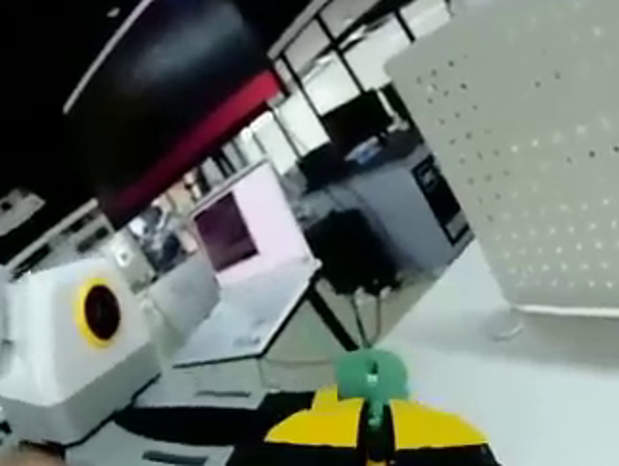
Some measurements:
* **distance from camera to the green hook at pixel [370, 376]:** 0.124m.
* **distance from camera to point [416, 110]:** 0.440m.
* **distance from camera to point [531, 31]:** 0.275m.
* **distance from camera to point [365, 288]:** 2.872m.
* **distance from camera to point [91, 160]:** 0.885m.
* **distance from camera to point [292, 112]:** 5.750m.
